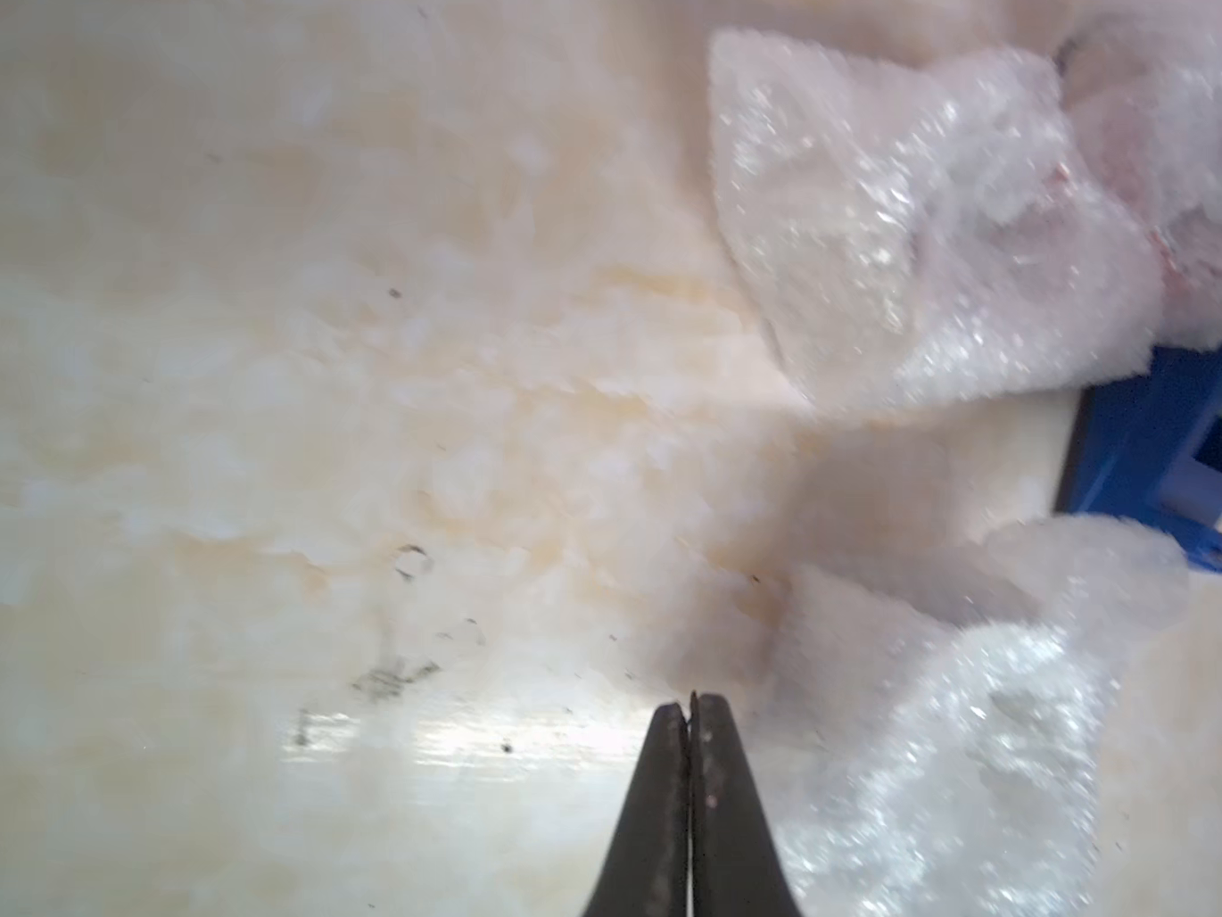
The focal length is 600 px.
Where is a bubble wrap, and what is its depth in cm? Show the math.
Pixel: (945, 267)
Opposite edges: (719, 222), (1126, 210)
Span in the image = sqrt((1126 - 719)**2 + (222 - 210)**2) = 407 px
True span ~ 14.2 cm
Distance from the camera = focal length * true span / span in the image = 600 * 14.2 / 407 = 20.9 cm
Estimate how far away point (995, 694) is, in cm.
19.6
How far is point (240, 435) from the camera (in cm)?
20.7
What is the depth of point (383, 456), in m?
0.221
